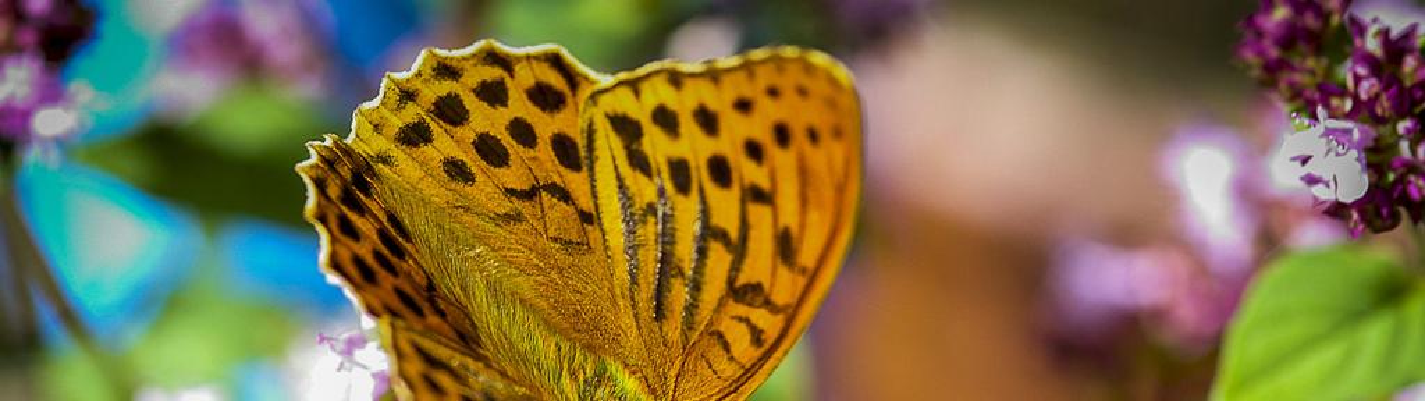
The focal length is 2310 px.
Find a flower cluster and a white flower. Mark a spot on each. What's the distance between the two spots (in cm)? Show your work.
Flower cluster: at (1189, 252), depth ≈ 23.6 cm
White flower: at (1328, 158), depth ≈ 15.9 cm
Offset in the image plane ≈ 1.1 cm
Depth offset = 23.6 − 15.9 = 7.7 cm
Total distance = √(offset in the image plane² + depth offset²) = √(1.1² + 7.7²) = 7.8 cm
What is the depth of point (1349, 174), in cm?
15.9
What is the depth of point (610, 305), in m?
0.15
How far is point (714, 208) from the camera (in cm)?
15.1
